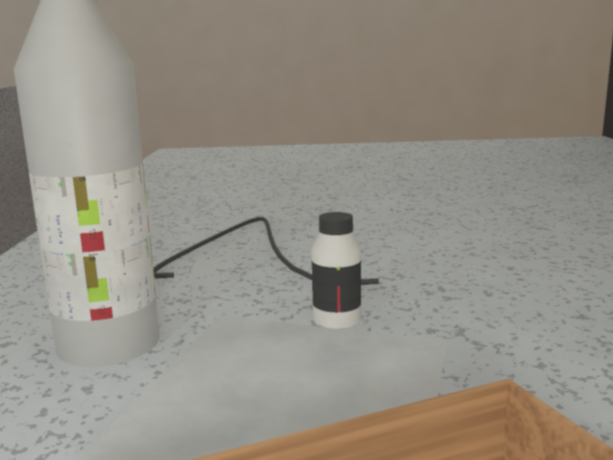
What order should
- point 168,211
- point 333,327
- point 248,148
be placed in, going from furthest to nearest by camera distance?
point 248,148 > point 168,211 > point 333,327

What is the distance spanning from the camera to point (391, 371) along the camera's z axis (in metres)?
0.489

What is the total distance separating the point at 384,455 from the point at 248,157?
117.6 centimetres

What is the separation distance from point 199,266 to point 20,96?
316 millimetres

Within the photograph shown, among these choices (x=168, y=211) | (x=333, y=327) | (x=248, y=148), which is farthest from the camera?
(x=248, y=148)

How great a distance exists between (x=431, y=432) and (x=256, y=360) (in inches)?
9.50

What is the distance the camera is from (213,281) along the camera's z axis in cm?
68.0

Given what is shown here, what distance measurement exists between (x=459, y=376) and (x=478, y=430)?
18.6 cm

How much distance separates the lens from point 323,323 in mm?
566

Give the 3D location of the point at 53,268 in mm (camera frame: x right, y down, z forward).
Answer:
(-197, 30, 485)

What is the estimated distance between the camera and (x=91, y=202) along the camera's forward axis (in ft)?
1.528

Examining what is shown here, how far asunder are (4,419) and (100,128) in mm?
216

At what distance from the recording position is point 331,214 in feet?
1.841

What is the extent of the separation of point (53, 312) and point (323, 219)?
0.236 meters

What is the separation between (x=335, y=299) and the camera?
55.5 cm

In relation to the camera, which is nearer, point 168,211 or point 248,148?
point 168,211

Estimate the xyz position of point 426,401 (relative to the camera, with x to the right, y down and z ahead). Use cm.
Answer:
(5.3, 7.5, 28.4)

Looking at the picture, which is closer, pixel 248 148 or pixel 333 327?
pixel 333 327

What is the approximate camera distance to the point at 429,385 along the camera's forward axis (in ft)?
1.539

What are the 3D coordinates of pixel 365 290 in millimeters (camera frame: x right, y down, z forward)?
(59, 61, 647)

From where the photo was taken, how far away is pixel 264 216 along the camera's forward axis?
3.047 ft

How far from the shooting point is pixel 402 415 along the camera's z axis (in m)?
0.279
